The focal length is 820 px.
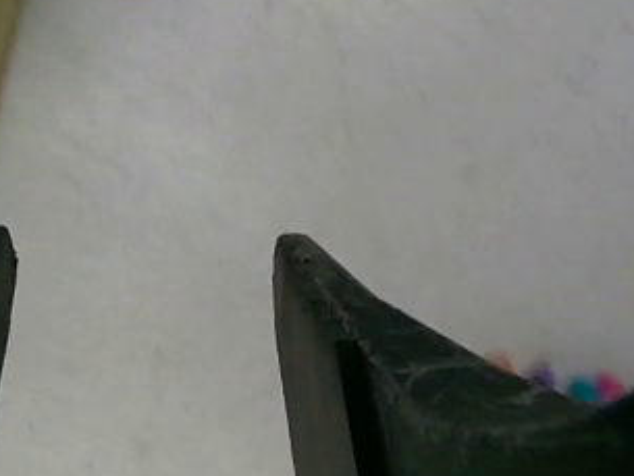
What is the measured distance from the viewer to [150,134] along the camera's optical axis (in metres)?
0.239

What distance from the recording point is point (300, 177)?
263mm

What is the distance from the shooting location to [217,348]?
287 millimetres

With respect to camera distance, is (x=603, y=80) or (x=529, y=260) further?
(x=529, y=260)

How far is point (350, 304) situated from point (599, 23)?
0.635 feet

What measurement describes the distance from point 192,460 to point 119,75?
154 mm

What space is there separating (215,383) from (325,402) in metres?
0.202

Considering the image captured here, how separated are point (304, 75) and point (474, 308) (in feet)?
0.381

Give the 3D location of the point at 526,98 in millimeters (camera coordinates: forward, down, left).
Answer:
(274, -45, -66)

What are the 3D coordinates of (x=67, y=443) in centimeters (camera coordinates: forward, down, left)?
(28.9, 7.4, 8.9)

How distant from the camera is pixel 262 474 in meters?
0.325

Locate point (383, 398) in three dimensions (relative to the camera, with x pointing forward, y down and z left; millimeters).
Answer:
(79, 15, -6)

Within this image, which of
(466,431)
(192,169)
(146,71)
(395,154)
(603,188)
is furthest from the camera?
(603,188)

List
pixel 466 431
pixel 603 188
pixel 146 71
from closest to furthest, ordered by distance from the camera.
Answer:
pixel 466 431 → pixel 146 71 → pixel 603 188

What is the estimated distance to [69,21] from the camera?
21.4 centimetres

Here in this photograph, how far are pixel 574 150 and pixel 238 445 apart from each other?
0.521 ft

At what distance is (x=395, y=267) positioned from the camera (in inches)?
11.50

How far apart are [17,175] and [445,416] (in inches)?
7.59

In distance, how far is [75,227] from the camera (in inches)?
9.72

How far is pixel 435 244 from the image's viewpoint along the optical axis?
292mm

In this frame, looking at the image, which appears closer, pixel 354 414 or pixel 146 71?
pixel 354 414

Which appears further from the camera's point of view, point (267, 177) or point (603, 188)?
point (603, 188)

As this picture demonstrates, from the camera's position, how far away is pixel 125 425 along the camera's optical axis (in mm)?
293
